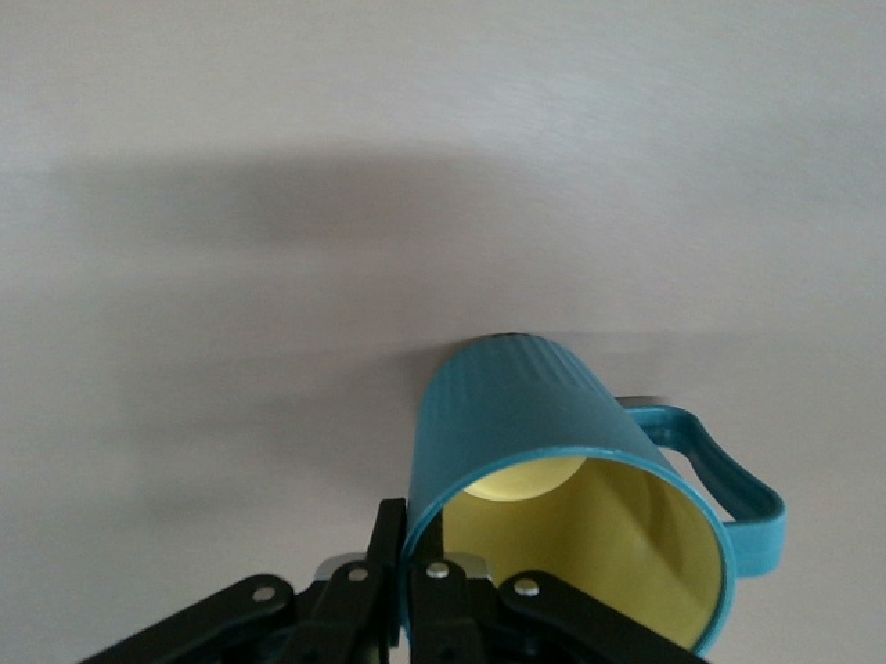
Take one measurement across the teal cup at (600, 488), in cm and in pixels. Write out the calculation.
Actual span ≈ 10.9 cm
Opposite edges: (417, 430), (781, 546)
Span in the image = √((781 − 417)² + (546 − 430)²) = 382 px
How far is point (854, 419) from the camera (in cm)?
21.3
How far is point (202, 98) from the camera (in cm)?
17.6
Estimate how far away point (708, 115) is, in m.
0.18
